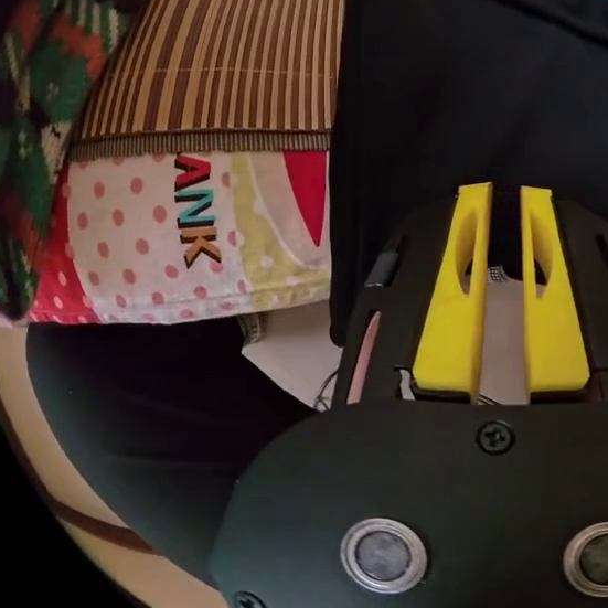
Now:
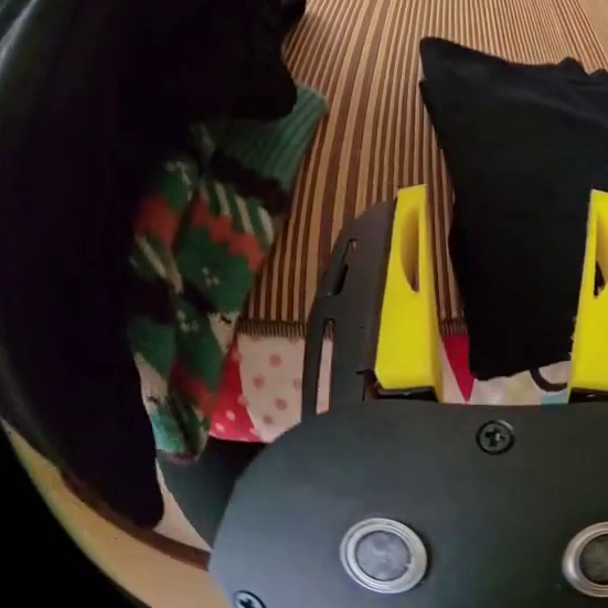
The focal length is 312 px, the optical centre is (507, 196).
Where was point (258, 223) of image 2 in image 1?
[106, 23]
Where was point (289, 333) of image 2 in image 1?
[115, 151]
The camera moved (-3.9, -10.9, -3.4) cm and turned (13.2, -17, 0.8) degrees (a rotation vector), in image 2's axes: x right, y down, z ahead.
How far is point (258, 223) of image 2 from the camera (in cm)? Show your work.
Match in image 1: (106, 23)
Lens distortion: too large to triangulate
Depth ≈ 20.7 cm
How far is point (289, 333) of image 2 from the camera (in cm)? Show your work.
Match in image 1: (115, 151)
Lens distortion: too large to triangulate
Depth ≈ 20.6 cm
